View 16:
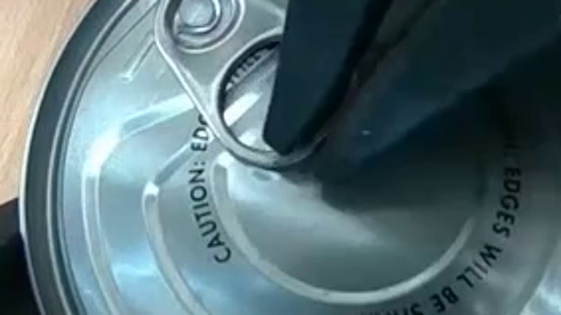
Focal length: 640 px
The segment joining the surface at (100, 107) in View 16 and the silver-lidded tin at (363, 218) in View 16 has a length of 0.036 metres.
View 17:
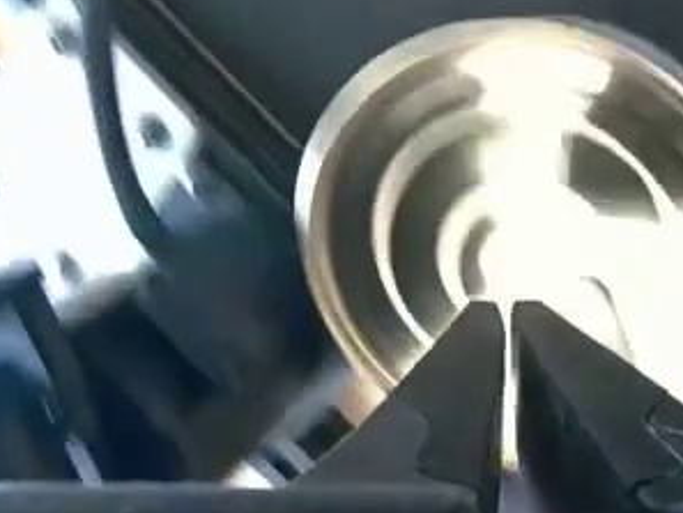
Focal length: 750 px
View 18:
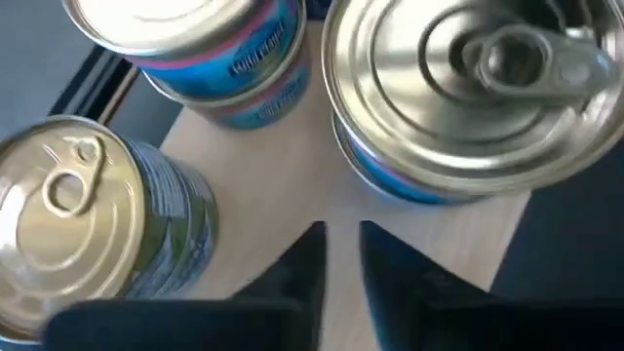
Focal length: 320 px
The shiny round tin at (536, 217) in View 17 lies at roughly 0.118 metres from the camera.
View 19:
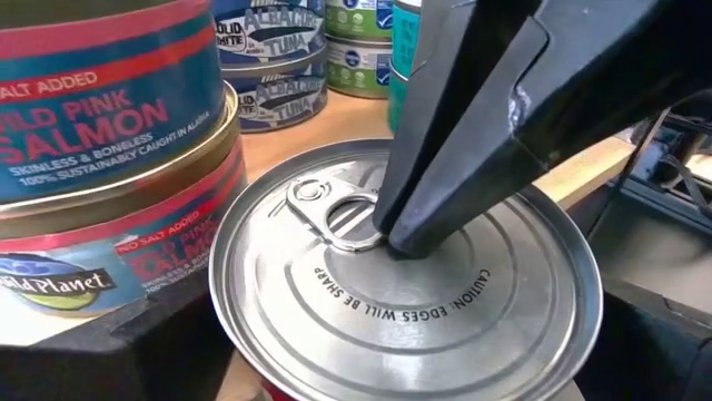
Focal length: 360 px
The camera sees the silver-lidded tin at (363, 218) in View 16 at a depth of 0.077 metres.
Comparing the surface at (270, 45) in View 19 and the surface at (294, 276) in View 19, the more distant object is the surface at (270, 45) in View 19.
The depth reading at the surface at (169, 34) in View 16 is 0.081 metres.
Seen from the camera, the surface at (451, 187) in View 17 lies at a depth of 0.121 metres.
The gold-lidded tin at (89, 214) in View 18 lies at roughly 0.122 metres from the camera.
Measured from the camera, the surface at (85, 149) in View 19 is 0.076 metres away.
